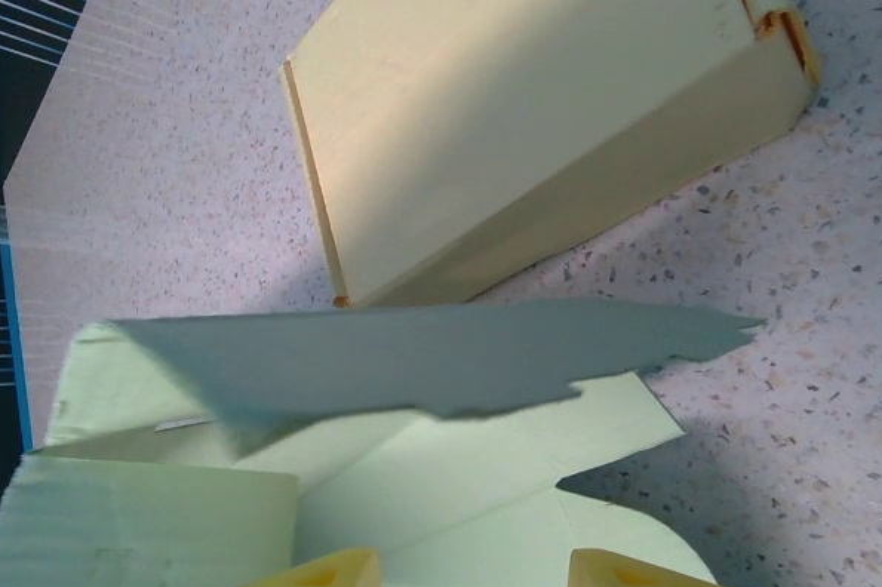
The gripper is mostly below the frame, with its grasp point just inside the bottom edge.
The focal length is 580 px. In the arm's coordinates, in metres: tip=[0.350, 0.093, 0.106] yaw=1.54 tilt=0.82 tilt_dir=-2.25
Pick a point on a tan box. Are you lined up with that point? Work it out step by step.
Tan box: at (481, 134)
Spot straight below the gripper: (691, 480)
Error right in the image ≈ -0.040 m
Error up in the image ≈ 0.098 m
Image right, in the arm's axes = (cos(yaw), sin(yaw)) = (cos(1.54), sin(1.54)) = (0.031, 1.000)
Image up, in the arm's axes = (-sin(yaw), cos(yaw)) = (-1.000, 0.031)
Move = error right × image right + error up × image up = -0.040 × (0.031, 1.000) + 0.098 × (-1.000, 0.031) = (-0.099, -0.037) m
Target = tip + move = (0.350, 0.093) + (-0.099, -0.037) = (0.251, 0.056) m
Length of the move = √((-0.099)² + (-0.037)²) = 0.106 m
Lined up (within 0.02 m)? 0.106 ≥ 0.02, so no
